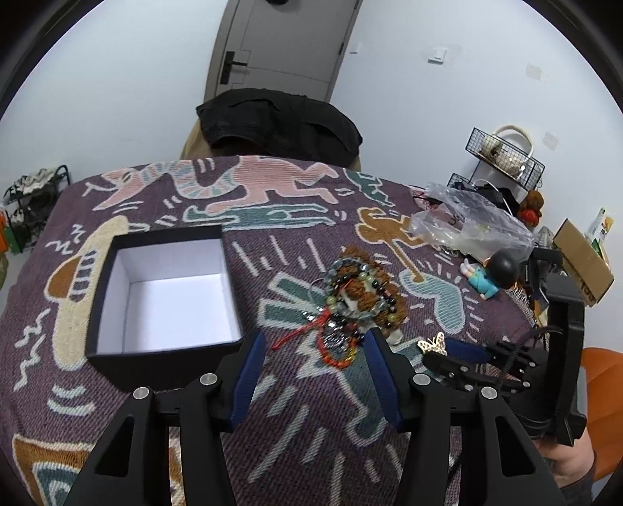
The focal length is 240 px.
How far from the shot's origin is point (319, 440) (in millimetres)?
141

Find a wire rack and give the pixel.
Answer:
(502, 155)

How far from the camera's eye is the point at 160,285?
0.652 ft

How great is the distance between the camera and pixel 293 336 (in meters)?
0.203

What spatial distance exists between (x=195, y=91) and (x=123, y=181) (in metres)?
1.286

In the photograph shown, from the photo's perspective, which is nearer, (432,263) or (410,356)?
(410,356)

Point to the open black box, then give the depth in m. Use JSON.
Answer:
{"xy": [163, 366], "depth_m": 0.113}

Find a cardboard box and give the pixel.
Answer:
[584,256]

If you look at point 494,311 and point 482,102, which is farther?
point 482,102

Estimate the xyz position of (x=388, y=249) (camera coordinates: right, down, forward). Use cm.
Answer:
(11.2, -3.2, 34.8)

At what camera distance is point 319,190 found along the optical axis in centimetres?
44.1

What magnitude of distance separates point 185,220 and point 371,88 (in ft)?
4.557

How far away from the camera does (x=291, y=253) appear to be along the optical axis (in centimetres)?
28.4

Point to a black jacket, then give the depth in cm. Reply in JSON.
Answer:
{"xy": [276, 120], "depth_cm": 55.7}

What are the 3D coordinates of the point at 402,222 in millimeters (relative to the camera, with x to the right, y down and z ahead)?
(169, -92, 431)

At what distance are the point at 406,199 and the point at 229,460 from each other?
0.583 m

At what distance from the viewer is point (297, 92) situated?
1329 mm

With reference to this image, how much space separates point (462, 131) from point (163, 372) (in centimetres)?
112.4

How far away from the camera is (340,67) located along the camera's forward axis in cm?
126.4

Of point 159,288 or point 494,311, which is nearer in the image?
point 159,288

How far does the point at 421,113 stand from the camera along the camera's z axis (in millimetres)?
866
